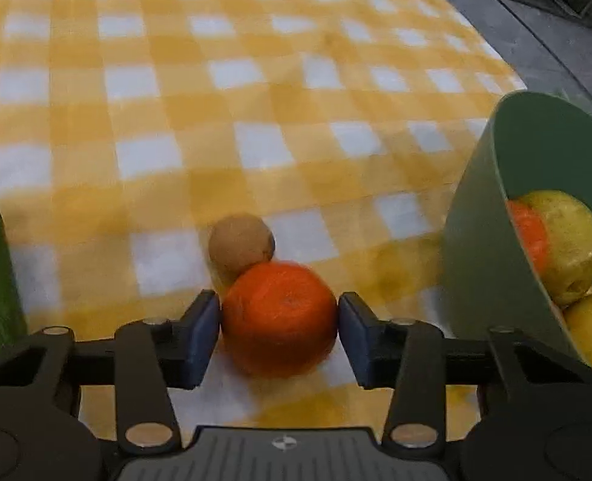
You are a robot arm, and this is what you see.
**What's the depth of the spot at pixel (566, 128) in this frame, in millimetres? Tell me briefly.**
The depth is 233 millimetres.

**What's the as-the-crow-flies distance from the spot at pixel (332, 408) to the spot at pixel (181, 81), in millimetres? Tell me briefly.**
Estimated: 188 millimetres.

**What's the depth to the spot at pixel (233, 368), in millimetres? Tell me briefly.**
The camera is 171 millimetres from the spot at pixel (233, 368).

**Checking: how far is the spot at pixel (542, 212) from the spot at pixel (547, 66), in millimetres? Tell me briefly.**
Roughly 1851 millimetres.

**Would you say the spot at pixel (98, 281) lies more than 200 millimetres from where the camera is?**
No

